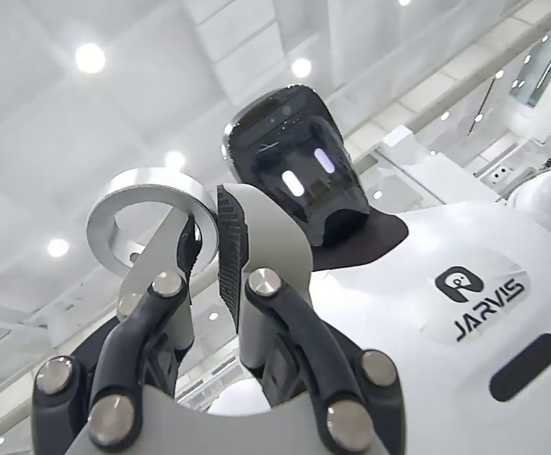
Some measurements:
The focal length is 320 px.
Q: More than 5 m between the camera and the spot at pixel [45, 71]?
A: Nope
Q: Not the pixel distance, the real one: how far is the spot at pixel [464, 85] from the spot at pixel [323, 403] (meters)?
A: 5.55 m
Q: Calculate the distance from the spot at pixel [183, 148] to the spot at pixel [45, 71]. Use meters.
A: 1.55 m
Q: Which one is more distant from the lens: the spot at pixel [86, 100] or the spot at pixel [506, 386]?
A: The spot at pixel [86, 100]
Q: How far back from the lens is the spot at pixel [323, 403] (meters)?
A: 0.06 m
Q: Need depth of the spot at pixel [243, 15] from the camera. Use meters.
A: 2.79 m
